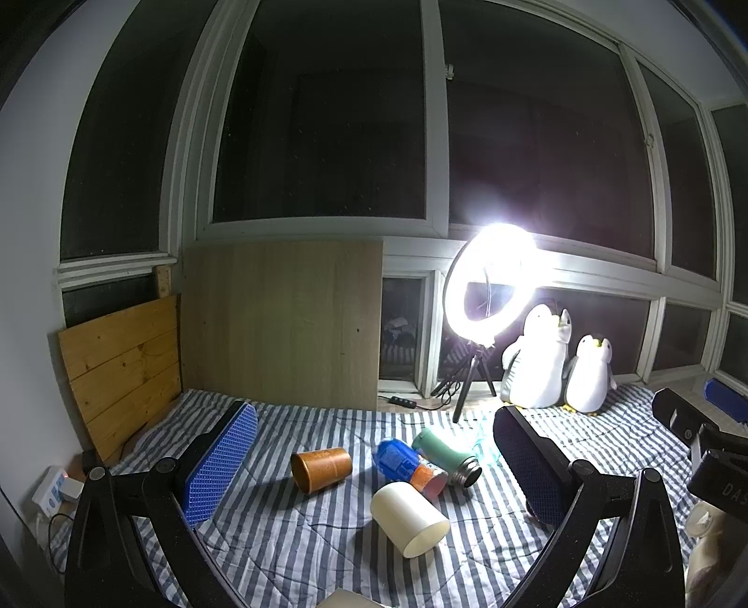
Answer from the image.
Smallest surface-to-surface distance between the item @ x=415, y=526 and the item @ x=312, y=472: 8.9cm
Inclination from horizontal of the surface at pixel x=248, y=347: 77°
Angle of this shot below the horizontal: 11°
